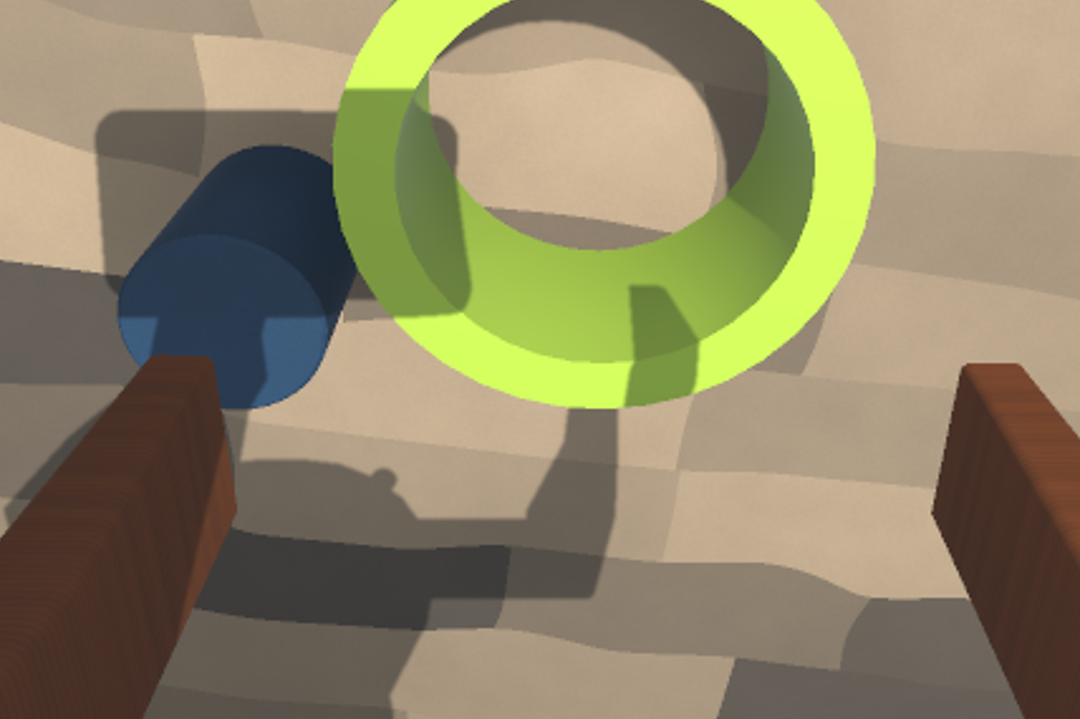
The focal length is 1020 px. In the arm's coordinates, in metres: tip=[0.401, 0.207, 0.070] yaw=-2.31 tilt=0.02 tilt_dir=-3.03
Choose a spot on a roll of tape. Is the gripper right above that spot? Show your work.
Roll of tape: at (627, 296)
Spot straight below the gripper: (580, 42)
Gap right in the picture ≈ 0.011 m
Gap up in the picture ≈ -0.051 m
Picture right, in the arm's axes = (cos(yaw), sin(yaw)) = (cos(-2.31), sin(-2.31)) = (-0.674, -0.739)
Picture up, in the arm's axes = (-sin(yaw), cos(yaw)) = (0.739, -0.674)
Move = gap right · picture right + gap up · picture up = 0.011 · (-0.674, -0.739) + (-0.051) · (0.739, -0.674) = (-0.045, 0.026) m
New position = tip + move = (0.401, 0.207) + (-0.045, 0.026) = (0.356, 0.233) m
Distance to move = √((-0.045)² + 0.026²) = 0.052 m
Lined up (within 0.02 m)? 0.052 ≥ 0.02, so no
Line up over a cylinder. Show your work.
Cylinder: at (246, 276)
Spot straight below the gripper: (580, 42)
Gap right in the picture ≈ -0.062 m
Gap up in the picture ≈ -0.033 m
Picture right, in the arm's axes = (cos(yaw), sin(yaw)) = (cos(-2.31), sin(-2.31)) = (-0.674, -0.739)
Picture up, in the arm's axes = (-sin(yaw), cos(yaw)) = (0.739, -0.674)
Move = gap right · picture right + gap up · picture up = -0.062 · (-0.674, -0.739) + (-0.033) · (0.739, -0.674) = (0.017, 0.068) m
New position = tip + move = (0.401, 0.207) + (0.017, 0.068) = (0.418, 0.275) m
Distance to move = √(0.017² + 0.068²) = 0.070 m
Already lined up (within 0.02 m)? 0.070 ≥ 0.02, so no
